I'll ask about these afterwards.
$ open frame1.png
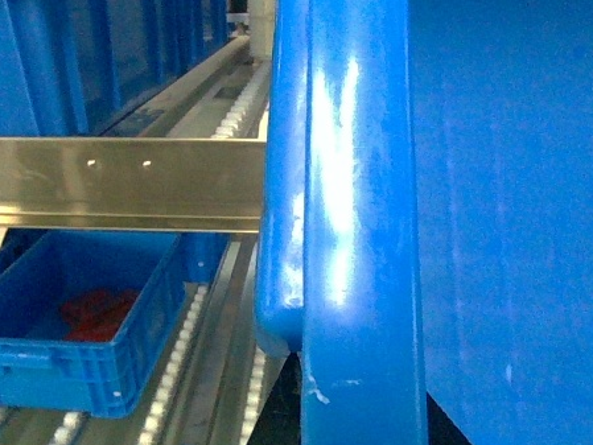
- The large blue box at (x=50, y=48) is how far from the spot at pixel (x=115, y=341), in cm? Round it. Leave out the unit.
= 52
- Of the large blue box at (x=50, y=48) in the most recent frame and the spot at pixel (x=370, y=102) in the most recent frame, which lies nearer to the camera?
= spot at pixel (x=370, y=102) in the most recent frame
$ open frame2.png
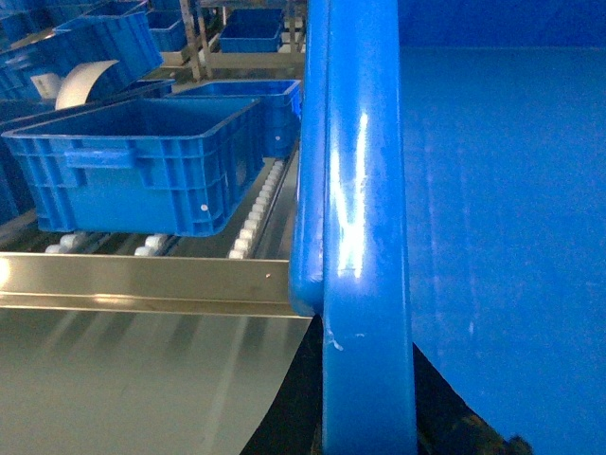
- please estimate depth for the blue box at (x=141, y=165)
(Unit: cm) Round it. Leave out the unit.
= 56
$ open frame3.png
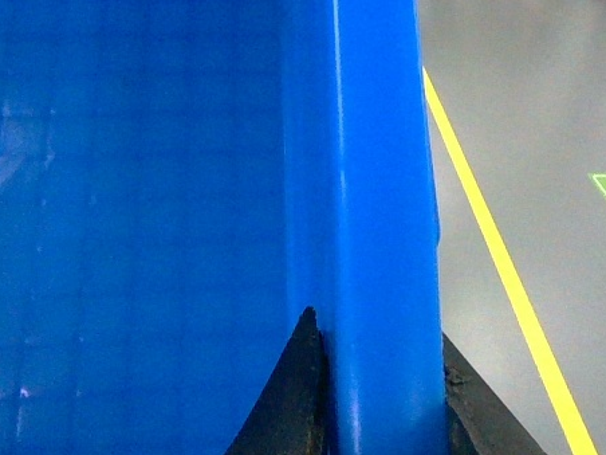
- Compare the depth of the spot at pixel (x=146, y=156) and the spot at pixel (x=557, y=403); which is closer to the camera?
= spot at pixel (x=146, y=156)
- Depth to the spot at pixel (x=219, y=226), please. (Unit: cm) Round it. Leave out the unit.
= 24
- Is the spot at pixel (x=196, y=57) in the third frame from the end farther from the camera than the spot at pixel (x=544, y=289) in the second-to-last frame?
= yes
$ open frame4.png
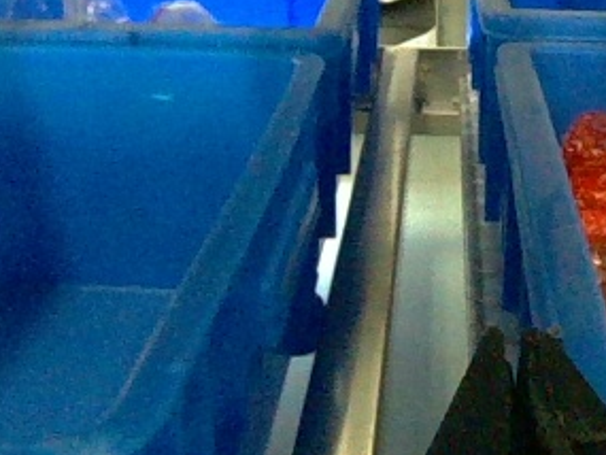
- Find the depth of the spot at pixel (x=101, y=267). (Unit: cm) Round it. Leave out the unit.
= 55
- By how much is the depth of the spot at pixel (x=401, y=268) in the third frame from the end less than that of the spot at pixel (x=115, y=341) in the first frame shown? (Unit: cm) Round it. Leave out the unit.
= 80
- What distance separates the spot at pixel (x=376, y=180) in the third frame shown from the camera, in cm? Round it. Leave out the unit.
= 8
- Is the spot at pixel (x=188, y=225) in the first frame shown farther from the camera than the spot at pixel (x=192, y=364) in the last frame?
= yes
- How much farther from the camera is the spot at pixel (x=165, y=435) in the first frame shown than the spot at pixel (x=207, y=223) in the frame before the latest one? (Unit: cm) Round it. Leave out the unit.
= 64
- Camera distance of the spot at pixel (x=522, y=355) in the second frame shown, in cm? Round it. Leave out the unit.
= 21
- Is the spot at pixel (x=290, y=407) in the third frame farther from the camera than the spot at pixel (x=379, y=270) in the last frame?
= no
